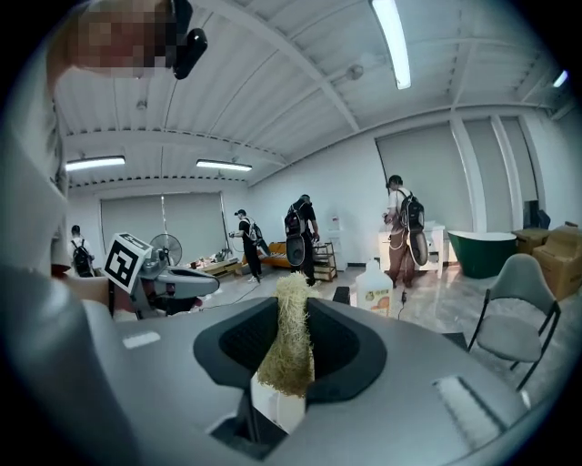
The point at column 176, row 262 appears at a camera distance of 292.5 cm.
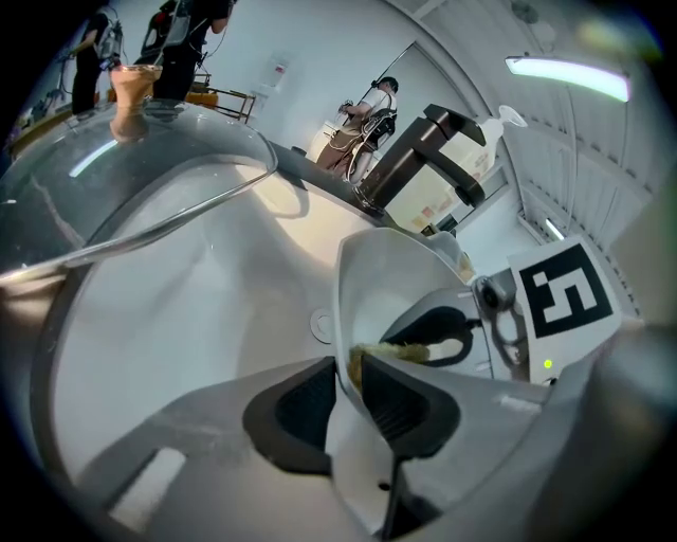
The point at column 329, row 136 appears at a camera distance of 147.9 cm.
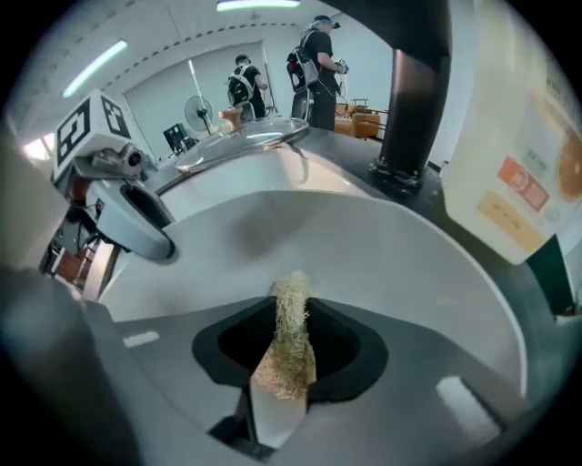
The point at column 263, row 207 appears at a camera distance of 13.1 cm.
